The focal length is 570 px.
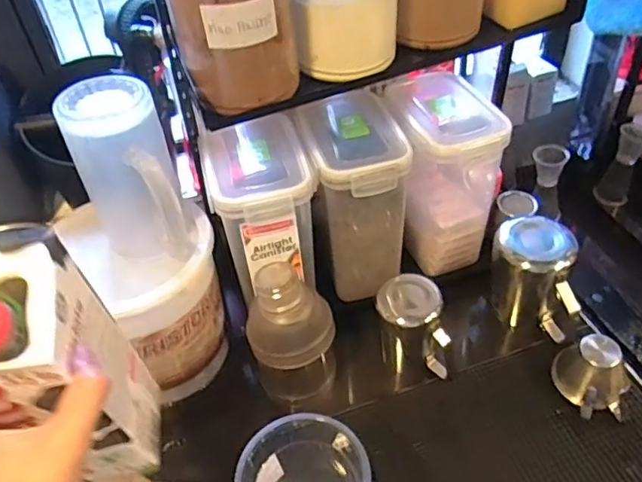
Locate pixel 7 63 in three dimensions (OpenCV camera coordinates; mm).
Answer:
(-339, -192, 628)

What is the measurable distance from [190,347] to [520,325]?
0.382 metres

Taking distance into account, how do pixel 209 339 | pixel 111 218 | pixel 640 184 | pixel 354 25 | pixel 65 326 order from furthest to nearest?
pixel 640 184, pixel 209 339, pixel 111 218, pixel 354 25, pixel 65 326

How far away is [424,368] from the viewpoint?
62.7cm

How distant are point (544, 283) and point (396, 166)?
22.6cm

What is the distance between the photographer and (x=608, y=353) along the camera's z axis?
56.1cm

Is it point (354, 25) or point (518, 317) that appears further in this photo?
point (518, 317)

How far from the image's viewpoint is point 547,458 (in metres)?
0.559

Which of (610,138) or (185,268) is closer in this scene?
(185,268)

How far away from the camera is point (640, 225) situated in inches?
32.04

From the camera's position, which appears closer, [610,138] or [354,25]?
[354,25]

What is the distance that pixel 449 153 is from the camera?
0.575 m

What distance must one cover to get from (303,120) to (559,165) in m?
0.346

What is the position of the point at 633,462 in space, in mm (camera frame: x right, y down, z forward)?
(302, 214, 536)

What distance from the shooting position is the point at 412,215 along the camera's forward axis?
2.260 ft

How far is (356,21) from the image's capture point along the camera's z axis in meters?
0.477

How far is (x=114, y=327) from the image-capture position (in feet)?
1.265

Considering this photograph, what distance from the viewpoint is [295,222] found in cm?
56.3

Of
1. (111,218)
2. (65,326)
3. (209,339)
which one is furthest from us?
(209,339)

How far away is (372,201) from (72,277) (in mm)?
318

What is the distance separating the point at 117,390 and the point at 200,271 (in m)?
0.191

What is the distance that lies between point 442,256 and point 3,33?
54.3cm

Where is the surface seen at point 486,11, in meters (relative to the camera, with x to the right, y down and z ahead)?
(0.161, -0.223, 0.545)
